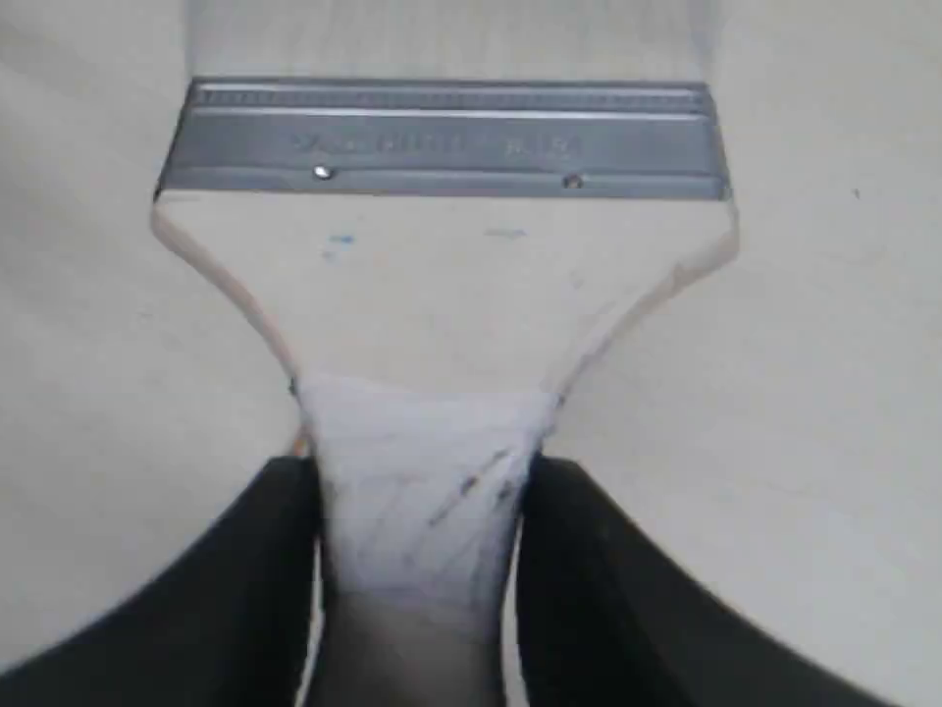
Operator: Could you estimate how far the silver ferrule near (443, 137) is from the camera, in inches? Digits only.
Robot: 5.1
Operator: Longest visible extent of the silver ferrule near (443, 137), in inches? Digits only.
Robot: 3.1
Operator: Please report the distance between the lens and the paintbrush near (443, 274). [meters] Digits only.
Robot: 0.119
